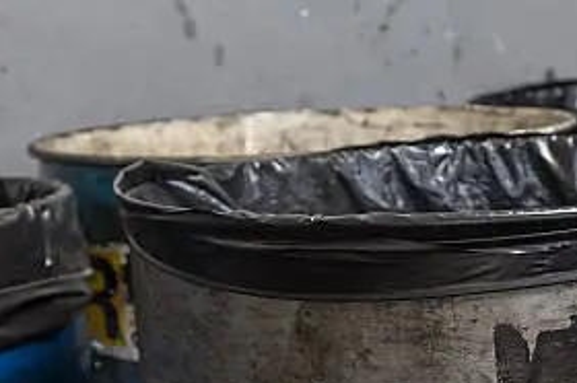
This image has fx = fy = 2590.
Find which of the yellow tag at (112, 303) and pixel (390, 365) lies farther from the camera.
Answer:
yellow tag at (112, 303)
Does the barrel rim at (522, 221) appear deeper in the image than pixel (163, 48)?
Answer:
Nope
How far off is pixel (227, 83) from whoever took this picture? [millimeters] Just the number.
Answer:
3285
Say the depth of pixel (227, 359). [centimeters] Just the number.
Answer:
203.2
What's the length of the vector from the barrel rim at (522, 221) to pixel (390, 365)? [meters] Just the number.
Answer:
0.150
